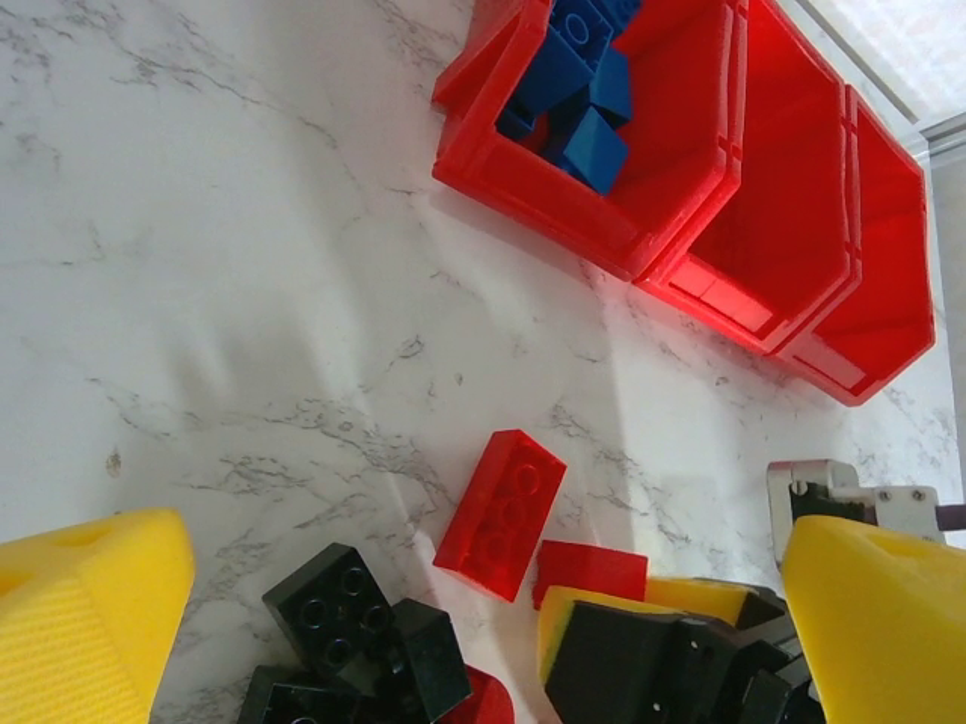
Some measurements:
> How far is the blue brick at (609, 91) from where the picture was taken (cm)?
30.3 cm
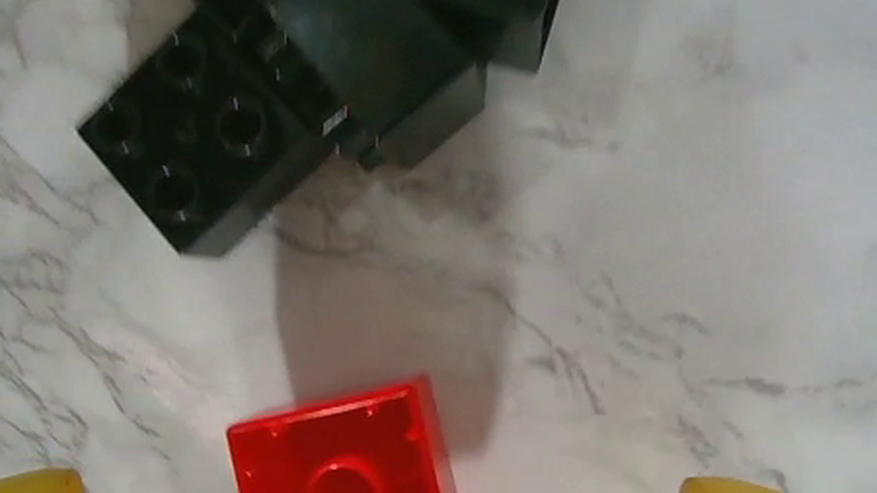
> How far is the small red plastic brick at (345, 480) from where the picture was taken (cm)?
12.0 cm
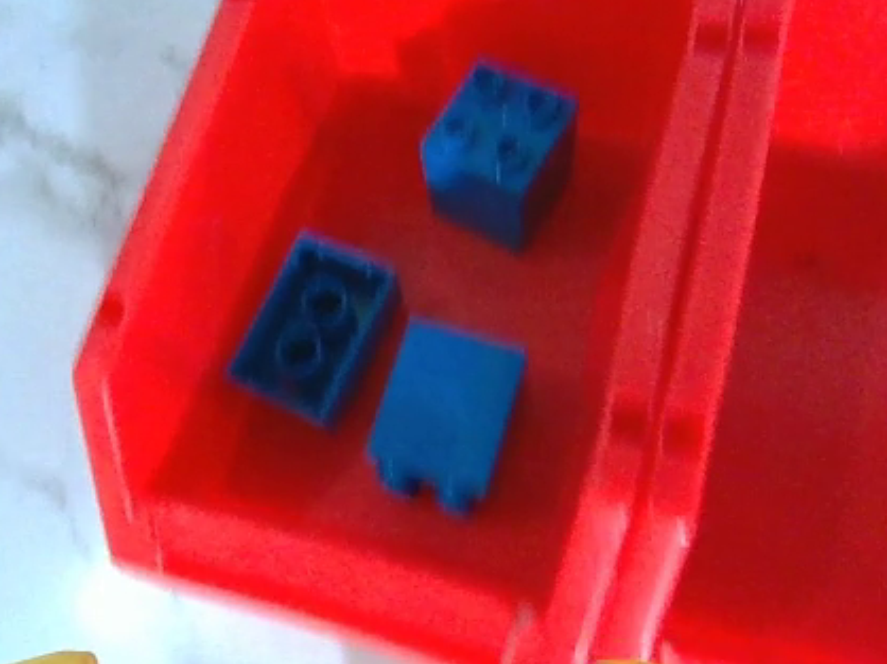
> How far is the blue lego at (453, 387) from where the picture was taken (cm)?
21.2 cm
